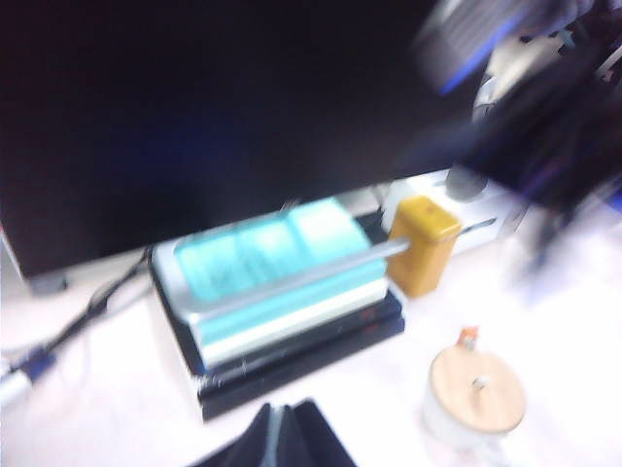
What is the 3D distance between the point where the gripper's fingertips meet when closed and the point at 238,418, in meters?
0.461

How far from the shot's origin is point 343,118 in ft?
1.522

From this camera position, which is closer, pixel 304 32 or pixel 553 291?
pixel 304 32

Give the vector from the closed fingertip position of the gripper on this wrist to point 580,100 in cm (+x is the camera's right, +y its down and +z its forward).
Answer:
(12.5, -9.7, 10.1)

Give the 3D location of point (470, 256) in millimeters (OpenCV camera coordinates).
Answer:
(262, 37, 763)

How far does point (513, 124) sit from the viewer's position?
0.211 meters

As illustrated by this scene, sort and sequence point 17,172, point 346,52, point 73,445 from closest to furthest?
point 17,172 < point 346,52 < point 73,445

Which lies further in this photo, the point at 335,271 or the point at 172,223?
the point at 335,271

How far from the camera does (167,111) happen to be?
14.21 inches

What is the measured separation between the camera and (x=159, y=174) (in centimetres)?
39.6

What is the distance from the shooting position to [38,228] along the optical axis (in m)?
0.371

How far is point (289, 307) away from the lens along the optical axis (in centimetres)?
53.3

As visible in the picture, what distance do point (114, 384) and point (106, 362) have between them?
3.5 cm

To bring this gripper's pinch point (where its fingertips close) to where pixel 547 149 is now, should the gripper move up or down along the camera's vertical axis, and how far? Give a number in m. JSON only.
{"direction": "up", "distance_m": 0.076}

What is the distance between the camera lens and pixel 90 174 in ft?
1.192

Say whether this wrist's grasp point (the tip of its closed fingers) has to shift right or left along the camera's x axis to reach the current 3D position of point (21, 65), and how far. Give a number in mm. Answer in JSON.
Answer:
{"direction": "left", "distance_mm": 186}

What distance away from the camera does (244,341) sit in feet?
1.685

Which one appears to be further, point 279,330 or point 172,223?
point 279,330

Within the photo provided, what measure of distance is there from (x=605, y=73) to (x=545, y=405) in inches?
19.37

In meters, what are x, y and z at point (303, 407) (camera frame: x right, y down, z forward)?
(-0.019, 0.206, 0.529)

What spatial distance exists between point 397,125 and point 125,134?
0.968 feet

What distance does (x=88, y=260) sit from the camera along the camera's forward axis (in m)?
0.419

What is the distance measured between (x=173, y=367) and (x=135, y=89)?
35.2 cm

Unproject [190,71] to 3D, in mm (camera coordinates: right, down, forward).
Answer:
(-101, -129, 350)

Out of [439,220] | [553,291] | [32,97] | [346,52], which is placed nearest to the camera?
[32,97]

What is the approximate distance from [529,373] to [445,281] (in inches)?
6.98

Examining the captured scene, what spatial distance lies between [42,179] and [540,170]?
34.8 cm
